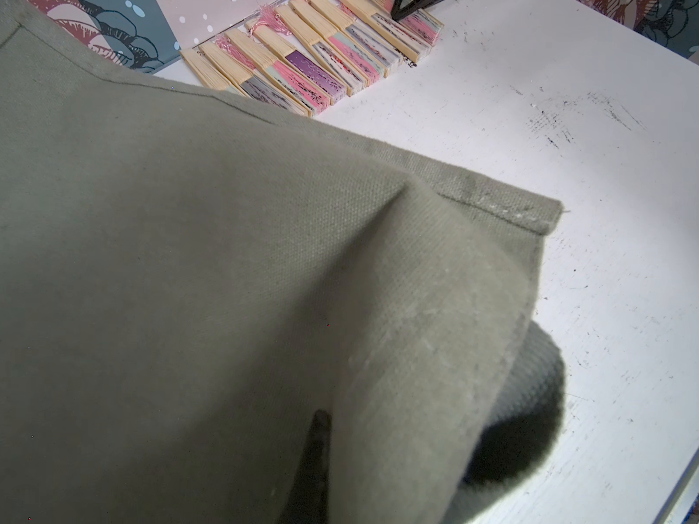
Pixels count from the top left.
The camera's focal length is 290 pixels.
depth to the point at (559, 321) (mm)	302
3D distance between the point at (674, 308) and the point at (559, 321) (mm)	115
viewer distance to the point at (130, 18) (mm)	377
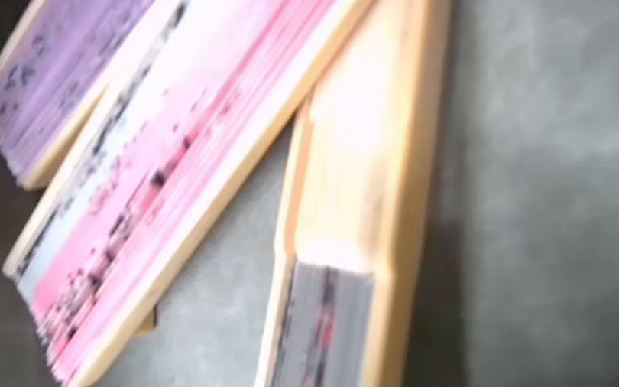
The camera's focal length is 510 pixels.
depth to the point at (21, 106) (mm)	126
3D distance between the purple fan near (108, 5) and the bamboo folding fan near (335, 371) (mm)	86
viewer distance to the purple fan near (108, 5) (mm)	114
